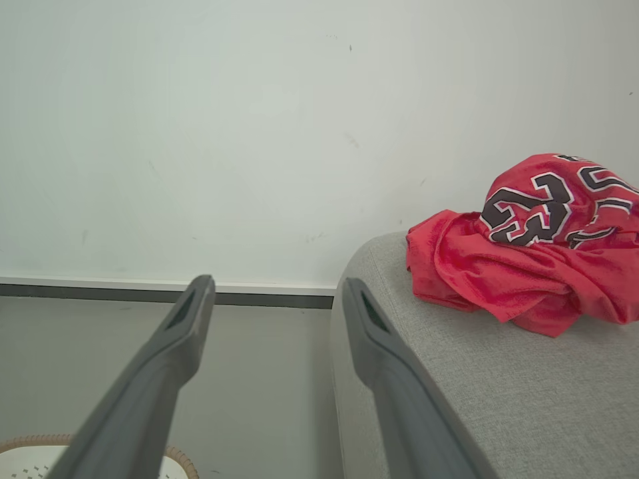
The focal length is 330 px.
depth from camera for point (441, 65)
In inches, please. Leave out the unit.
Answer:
25.0
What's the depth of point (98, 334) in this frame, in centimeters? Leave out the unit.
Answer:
70.2
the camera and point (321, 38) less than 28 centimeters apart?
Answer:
No
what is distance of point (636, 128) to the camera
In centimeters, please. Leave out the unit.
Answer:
69.6
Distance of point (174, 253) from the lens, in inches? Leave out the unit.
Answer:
30.3
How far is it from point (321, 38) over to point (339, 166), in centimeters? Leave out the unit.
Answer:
23.1
